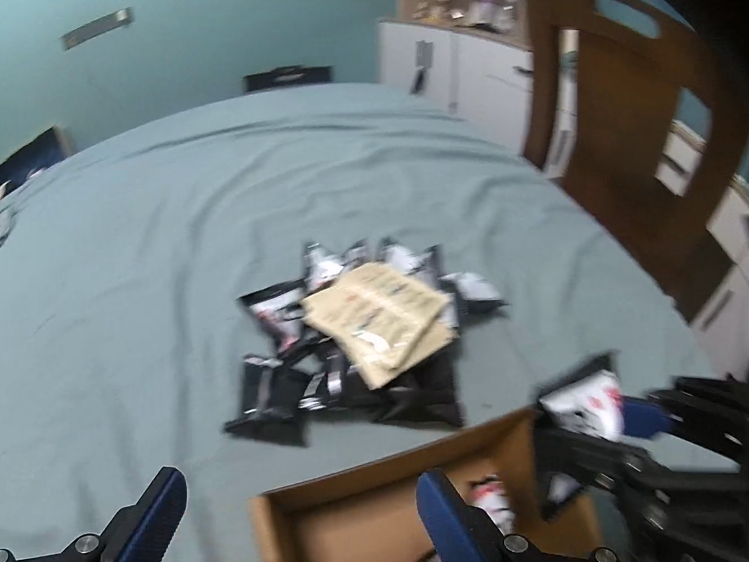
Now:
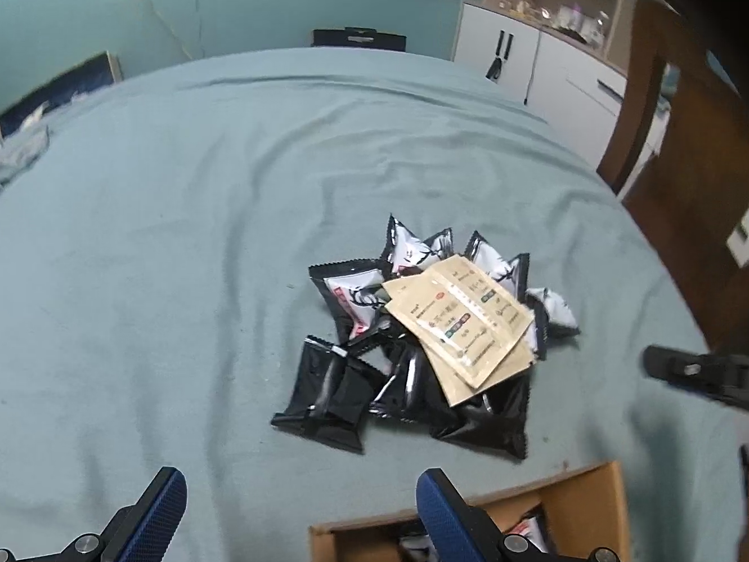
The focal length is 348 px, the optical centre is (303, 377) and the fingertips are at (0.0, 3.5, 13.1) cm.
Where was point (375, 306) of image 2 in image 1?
[298, 319]
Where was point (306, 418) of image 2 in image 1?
[248, 421]
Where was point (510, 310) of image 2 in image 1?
[421, 297]
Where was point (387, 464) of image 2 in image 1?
[331, 452]
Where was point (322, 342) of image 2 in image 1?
[258, 358]
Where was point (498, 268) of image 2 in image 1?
[410, 264]
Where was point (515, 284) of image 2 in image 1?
[430, 274]
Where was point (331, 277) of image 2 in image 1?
[258, 303]
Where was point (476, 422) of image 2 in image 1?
[406, 401]
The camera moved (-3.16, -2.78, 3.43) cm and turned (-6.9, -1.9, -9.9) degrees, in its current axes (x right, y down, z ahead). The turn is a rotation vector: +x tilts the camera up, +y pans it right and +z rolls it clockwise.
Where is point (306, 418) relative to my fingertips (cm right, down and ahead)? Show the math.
Match in image 1: (248, 421)
Lens distortion: small
With the camera's turn undone = (248, 421) rotated by (6.9, 1.9, 9.9) degrees = (257, 370)
Shift in x = 257 - 306 = -49 px
Pixels from centre = 257 - 303 = -46 px
Depth = (focal length * move right - pixels from centre * move ahead) / shift = (348 * (-3.16) - (-46) * 3.43) / (-49) = (-1099.68 - (-157.78)) / (-49) = -941.9 / (-49) = 19.2 cm
Right of the camera = (x - centre x) * depth / focal length = (306 - 303) * 19.2 / 348 = 0.2 cm
Down from the camera = (y - centre y) * depth / focal length = (418 - 377) * 19.2 / 348 = 2.3 cm
From the fingertips = (right, down, depth) - fingertips = (0.2, 2.3, 19.2) - (0.0, 3.5, 13.1) = (0.2, -1.2, 6.1) cm
Would the fingertips close on that exact spot? no
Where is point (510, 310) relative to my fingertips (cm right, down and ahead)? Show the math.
Match in image 1: (421, 297)
Lens distortion: too large to triangulate
Depth by eye: about 20.8 cm
Right of the camera: about 14.4 cm
Down from the camera: about -4.7 cm
From the fingertips = (right, down, depth) - fingertips = (14.4, -4.7, 20.8) - (0.0, 3.5, 13.1) = (14.4, -8.2, 7.7) cm
Would the fingertips close on that exact spot? no
